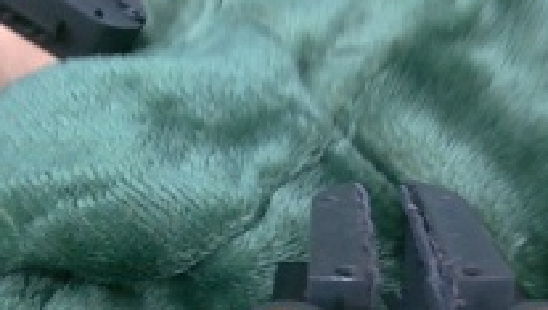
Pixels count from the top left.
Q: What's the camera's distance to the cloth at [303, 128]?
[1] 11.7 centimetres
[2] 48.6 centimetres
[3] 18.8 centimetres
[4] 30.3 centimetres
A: [1]
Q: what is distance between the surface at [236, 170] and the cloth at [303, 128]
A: 1.6 centimetres.
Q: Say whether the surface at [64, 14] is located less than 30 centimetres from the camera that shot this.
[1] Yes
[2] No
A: [1]
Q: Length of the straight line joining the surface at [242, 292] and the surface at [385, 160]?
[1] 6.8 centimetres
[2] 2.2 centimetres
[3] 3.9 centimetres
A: [3]
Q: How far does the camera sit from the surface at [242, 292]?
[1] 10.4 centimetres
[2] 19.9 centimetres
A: [1]
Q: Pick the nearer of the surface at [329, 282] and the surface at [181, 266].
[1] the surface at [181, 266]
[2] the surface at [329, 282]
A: [2]
